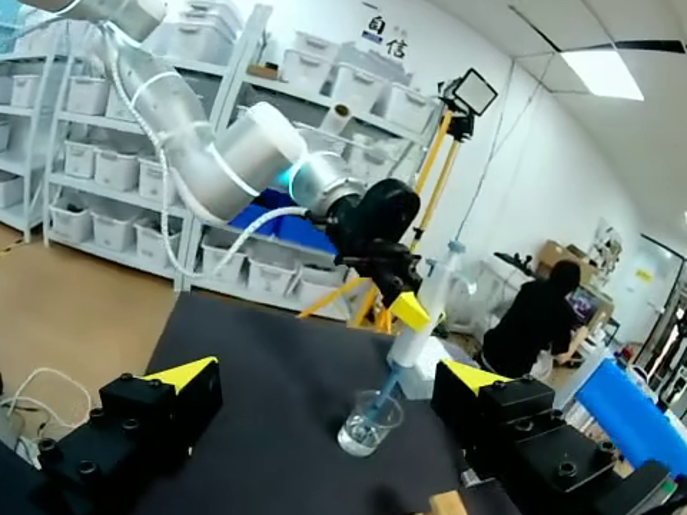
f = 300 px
Q: please estimate depth for point 415,26
Round it.
A: Roughly 1.8 metres
Q: Now determine: point 275,99 or point 296,178, which is farther from the camera?
A: Point 275,99
Q: If I'm looking through this camera, how far away is point 477,49? Round it.
A: Roughly 1.9 metres
